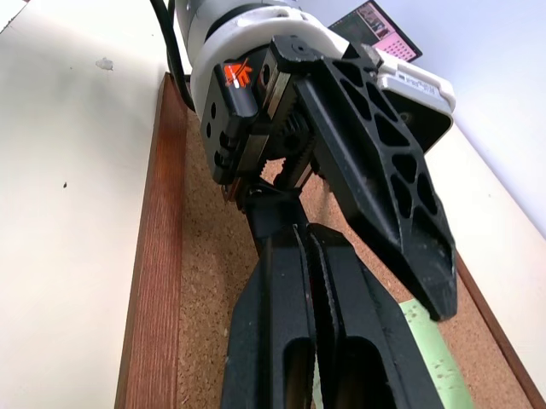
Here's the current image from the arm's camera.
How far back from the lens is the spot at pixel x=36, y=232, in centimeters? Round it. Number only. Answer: 14
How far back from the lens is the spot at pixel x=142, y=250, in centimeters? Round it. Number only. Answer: 15
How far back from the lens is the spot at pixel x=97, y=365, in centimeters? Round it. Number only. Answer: 12
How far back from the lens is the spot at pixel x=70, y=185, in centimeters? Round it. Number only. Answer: 16
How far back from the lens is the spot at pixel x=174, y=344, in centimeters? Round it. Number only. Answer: 13
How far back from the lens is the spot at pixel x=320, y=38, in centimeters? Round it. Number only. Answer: 13
